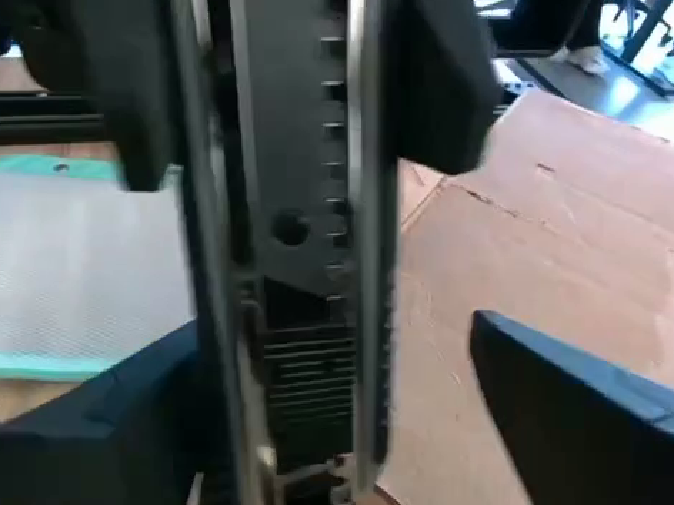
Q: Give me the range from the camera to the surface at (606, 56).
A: Estimated at 2907 millimeters.
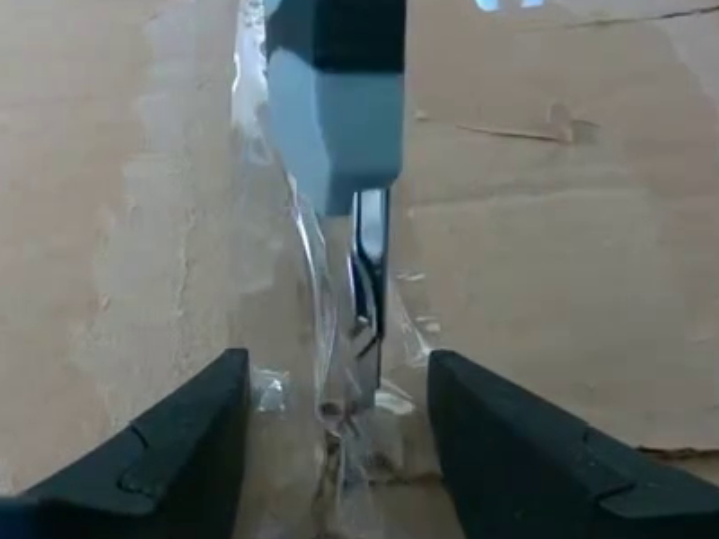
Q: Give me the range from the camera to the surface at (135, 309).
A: Estimated at 135 millimeters.
